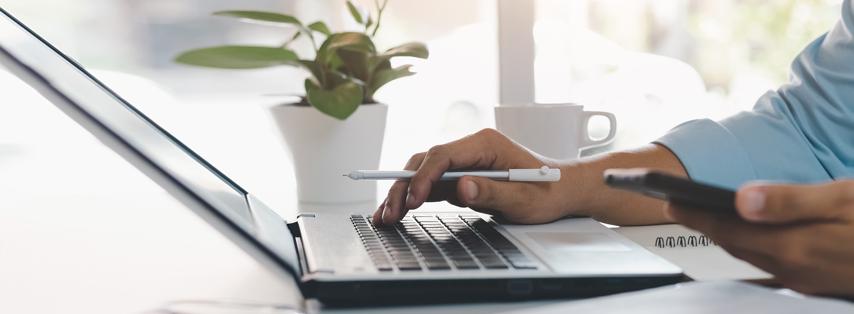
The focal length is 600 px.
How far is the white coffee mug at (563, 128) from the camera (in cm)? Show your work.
Opposite edges: (497, 129), (616, 129)
True size across the line of sight ≈ 15.8 cm
Apparent size = 616 − 497 = 119 px
Distance from the camera = focal length × true size / apparent size = 600 × 15.8 / 119 = 79.7 cm
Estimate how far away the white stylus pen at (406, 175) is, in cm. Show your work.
Opposite edges: (348, 174), (561, 174)
True size across the line of sight ≈ 19.6 cm
Apparent size = 561 − 348 = 213 px
Distance from the camera = focal length × true size / apparent size = 600 × 19.6 / 213 = 55.2 cm
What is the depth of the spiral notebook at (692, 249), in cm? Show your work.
Opposite edges: (612, 228), (771, 277)
True size across the line of sight ≈ 13.9 cm
Apparent size = √((771 − 612)² + (277 − 228)²) = 166 px
Distance from the camera = focal length × true size / apparent size = 600 × 13.9 / 166 = 50.2 cm
